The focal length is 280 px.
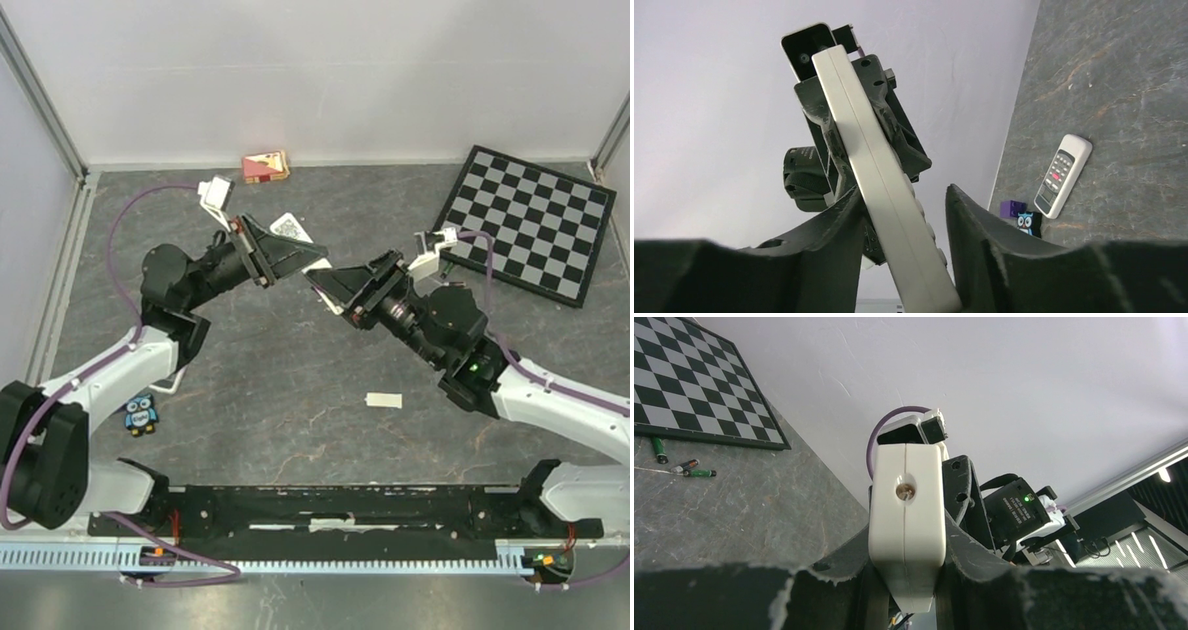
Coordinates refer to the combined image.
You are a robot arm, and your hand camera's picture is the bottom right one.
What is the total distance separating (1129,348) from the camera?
67.3 cm

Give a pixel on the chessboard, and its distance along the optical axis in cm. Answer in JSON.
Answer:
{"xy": [692, 389], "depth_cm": 48.1}

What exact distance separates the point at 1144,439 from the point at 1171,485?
3.91m

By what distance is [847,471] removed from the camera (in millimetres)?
806

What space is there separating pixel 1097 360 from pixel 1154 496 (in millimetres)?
4410

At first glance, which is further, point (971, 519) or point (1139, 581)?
point (971, 519)

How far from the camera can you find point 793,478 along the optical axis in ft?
2.02

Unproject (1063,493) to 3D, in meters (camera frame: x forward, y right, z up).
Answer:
(0.838, 0.442, -0.057)

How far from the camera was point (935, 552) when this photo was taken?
0.234 feet

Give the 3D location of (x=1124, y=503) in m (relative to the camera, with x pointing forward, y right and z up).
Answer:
(0.913, 0.682, -0.096)

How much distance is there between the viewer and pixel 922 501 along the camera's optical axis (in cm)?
7.3

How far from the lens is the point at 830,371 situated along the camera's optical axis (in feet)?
2.35

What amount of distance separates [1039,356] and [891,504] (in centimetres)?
75.0

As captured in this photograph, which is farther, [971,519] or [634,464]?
[634,464]

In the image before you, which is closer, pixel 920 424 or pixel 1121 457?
pixel 920 424

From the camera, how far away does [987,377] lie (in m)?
0.71

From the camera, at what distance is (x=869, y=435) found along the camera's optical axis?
0.78 metres

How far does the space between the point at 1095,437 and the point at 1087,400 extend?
108mm
